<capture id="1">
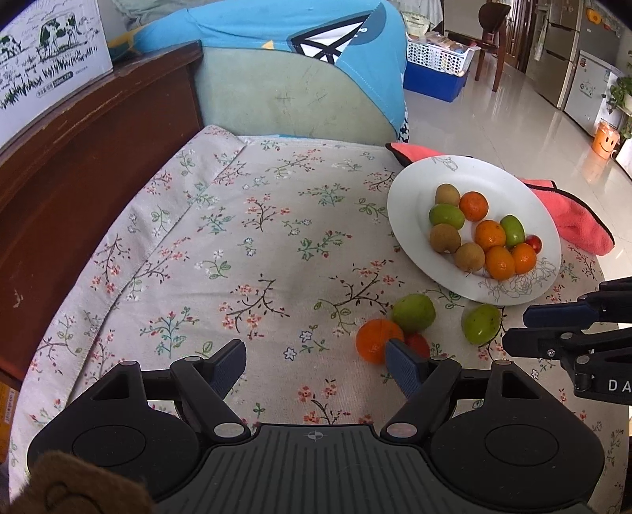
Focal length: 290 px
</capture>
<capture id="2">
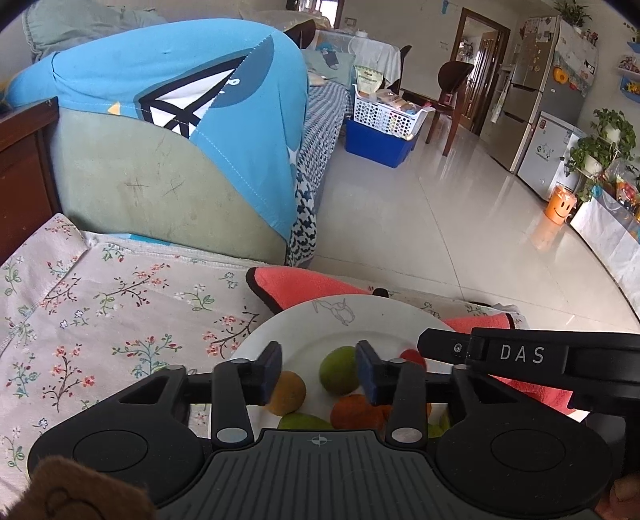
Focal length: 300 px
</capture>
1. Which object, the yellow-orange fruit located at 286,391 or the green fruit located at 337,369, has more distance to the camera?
The green fruit
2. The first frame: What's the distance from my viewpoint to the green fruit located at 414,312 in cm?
20.2 centimetres
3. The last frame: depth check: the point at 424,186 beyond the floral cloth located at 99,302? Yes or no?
Yes
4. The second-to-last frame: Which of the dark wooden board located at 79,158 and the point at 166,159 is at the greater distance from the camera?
The point at 166,159
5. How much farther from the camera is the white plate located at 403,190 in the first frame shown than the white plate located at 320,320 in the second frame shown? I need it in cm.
7.6 centimetres
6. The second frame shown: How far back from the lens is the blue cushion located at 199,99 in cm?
20.7 centimetres
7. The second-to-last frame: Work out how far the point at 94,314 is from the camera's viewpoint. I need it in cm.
21.5 centimetres
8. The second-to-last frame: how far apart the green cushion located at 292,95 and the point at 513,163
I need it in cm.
110.1 centimetres
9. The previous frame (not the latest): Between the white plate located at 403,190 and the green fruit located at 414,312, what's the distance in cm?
15.4 centimetres
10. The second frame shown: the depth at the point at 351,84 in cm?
143.1 centimetres
